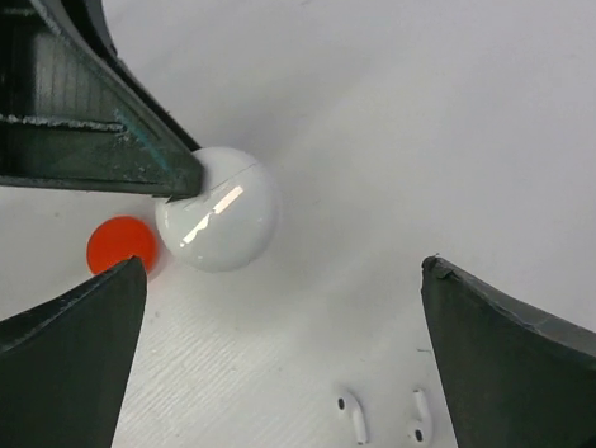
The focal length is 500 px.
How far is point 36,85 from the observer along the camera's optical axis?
6.92 inches

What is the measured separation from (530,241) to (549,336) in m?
0.258

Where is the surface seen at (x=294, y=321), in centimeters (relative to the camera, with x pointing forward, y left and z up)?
(32.3, 0.2, -6.3)

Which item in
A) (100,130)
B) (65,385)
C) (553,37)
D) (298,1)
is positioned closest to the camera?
(65,385)

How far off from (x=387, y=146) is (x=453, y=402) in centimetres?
25.6

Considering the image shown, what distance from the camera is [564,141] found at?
1.129 feet

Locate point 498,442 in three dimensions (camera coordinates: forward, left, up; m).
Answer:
(0.099, -0.040, -0.043)

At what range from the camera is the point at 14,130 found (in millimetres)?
175

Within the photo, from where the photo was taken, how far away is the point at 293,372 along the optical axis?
1.023 feet

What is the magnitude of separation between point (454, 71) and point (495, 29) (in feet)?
0.167

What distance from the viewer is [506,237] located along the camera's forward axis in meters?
0.326

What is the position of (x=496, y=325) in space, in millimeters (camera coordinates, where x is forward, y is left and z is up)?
(98, -39, -20)

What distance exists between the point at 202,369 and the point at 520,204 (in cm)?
23.6

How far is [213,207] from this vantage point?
18.0 centimetres

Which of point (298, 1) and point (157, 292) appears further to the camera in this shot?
point (298, 1)

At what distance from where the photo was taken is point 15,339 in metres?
0.085

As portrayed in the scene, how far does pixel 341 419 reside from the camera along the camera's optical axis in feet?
0.983

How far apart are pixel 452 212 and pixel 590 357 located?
0.267 metres

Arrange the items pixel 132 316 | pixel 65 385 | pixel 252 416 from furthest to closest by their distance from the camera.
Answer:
pixel 252 416
pixel 132 316
pixel 65 385

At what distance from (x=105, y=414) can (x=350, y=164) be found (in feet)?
0.882

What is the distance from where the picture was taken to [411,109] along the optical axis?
367 mm

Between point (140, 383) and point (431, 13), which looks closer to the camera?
point (140, 383)
